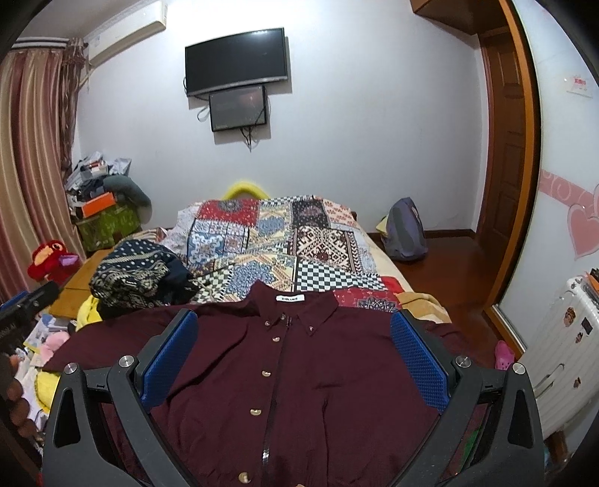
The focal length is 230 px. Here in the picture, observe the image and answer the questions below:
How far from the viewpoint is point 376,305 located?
0.482m

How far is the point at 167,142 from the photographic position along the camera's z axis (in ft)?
4.736

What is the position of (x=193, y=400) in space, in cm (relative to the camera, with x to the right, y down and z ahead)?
(-12.6, 19.3, 22.7)

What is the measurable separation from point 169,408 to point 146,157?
1.876 metres

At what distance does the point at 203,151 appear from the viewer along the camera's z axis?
1496mm

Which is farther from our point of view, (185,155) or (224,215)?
(185,155)

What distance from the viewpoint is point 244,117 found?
1329mm

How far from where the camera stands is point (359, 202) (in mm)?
1684

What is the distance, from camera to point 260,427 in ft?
0.631

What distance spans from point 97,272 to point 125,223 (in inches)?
57.79

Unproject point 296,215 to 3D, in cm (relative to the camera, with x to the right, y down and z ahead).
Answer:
(1.6, -12.4, 89.7)

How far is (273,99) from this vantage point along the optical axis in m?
1.330

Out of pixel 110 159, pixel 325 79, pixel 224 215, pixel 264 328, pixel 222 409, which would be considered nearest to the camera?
pixel 222 409

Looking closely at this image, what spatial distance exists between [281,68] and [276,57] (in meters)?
0.094

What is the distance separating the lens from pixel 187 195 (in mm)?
1655

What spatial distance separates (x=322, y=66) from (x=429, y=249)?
1593mm

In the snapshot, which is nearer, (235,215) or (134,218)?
(235,215)

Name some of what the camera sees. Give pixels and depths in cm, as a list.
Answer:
- patchwork quilt [277,244]: 75.7 cm
- dark red shirt [300,375]: 31.5 cm
- bed [389,262]: 71.8 cm
